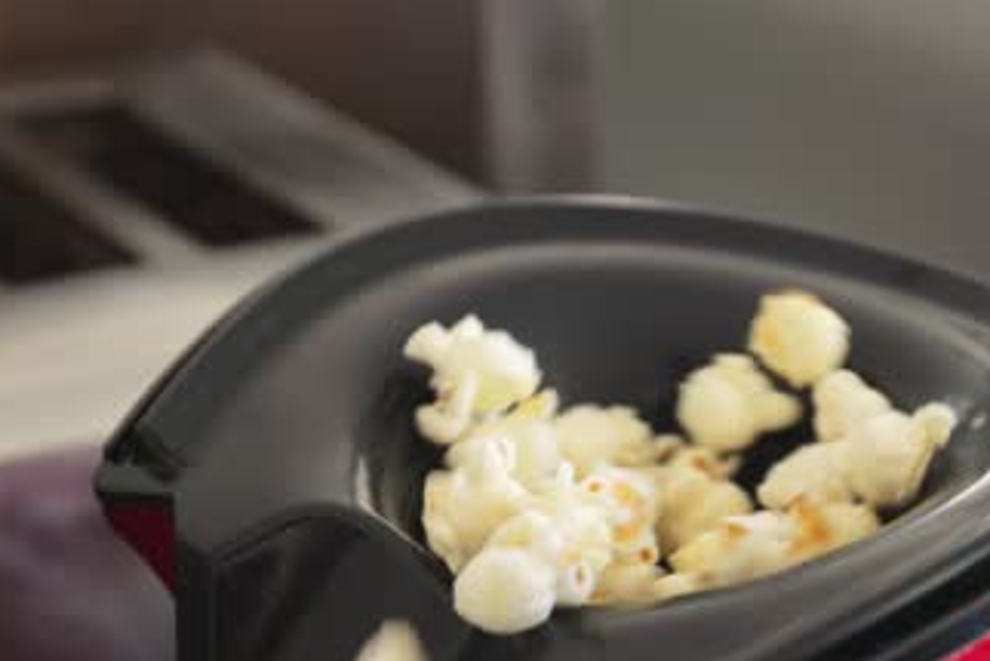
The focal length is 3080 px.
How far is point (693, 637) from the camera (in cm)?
47.6
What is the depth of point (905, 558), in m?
0.486
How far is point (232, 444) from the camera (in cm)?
54.9
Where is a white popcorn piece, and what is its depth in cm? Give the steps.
Pixel: (478, 364)
Opposite edges: (410, 336), (536, 388)
Size in the image = √((536 - 410)² + (388 - 336)²) = 136 px
Physical size ≈ 2.5 cm
Distance from the camera = focal length × physical size / size in the image = 3080 × 2.5 / 136 = 56.6 cm
